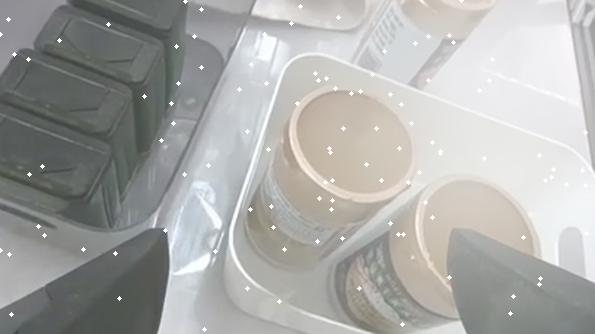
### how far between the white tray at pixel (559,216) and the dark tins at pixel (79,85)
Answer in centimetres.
28.1 cm

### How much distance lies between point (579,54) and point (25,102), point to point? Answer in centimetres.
48.5 cm

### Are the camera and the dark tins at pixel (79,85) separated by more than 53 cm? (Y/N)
N

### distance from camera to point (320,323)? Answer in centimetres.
23.3 cm

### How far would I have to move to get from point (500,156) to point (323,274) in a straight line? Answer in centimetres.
13.6 cm

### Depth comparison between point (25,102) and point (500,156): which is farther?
point (500,156)

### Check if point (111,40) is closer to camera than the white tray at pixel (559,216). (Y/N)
Y

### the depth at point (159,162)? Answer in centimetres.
29.9 cm

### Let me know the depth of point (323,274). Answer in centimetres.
29.3 cm

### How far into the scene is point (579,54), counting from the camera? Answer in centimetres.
47.3 cm

